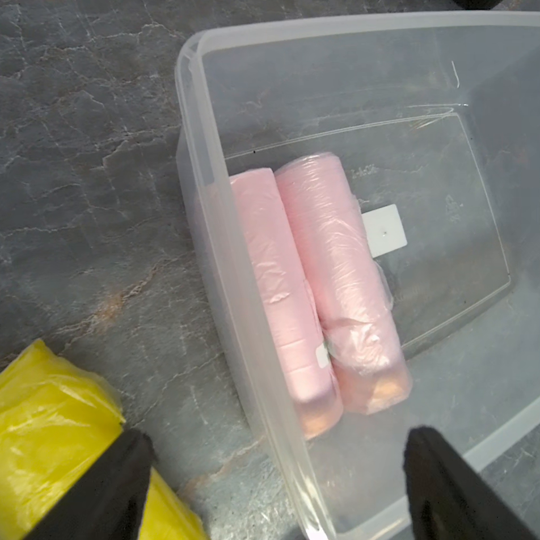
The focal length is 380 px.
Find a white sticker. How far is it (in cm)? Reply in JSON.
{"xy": [386, 236], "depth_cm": 28.1}
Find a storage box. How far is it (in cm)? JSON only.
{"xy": [465, 113], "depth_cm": 33.5}
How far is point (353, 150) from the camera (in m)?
0.28
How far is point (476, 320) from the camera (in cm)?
30.5
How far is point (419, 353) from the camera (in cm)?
27.8
